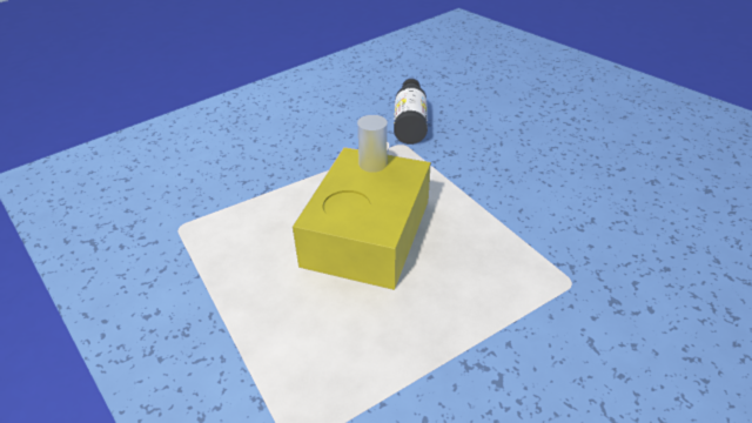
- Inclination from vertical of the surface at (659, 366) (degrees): 90°
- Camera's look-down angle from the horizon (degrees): 41°
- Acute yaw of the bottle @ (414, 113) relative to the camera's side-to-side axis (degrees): 87°
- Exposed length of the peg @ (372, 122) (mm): 57 millimetres
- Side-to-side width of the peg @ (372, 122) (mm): 34 millimetres
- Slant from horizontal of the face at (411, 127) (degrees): 90°
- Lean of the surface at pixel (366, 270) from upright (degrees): 0°
